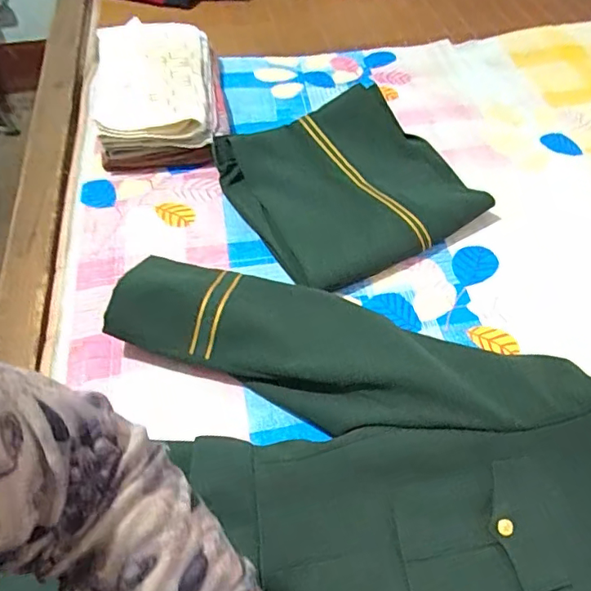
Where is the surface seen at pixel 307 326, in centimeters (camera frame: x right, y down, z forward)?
(1.7, 3.7, 59.7)

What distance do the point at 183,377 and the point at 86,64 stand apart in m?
0.774

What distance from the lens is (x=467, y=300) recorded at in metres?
0.679

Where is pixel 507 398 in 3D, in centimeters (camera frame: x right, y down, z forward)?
(23.0, 11.2, 52.9)

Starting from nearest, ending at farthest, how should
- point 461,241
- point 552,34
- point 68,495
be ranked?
point 68,495
point 461,241
point 552,34

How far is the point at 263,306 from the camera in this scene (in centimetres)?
61.7

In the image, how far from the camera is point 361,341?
58.4 cm

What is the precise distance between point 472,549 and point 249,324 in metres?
0.333

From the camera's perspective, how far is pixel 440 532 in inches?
19.07

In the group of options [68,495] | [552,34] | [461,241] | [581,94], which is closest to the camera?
[68,495]

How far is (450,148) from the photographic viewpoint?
2.878 feet

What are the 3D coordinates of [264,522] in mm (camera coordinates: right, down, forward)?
(-28, 218, 495)

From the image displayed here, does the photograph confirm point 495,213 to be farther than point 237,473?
Yes

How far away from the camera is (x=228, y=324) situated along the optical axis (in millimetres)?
604

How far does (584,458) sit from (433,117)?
65.4cm

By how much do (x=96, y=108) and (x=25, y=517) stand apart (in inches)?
33.59

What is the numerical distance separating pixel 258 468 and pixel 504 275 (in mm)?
422

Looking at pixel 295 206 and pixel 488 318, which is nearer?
pixel 488 318

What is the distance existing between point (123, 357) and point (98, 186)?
326 millimetres

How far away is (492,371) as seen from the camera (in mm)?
557

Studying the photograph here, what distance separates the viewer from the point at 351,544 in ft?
1.599

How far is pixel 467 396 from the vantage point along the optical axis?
535 millimetres

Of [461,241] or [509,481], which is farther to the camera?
[461,241]
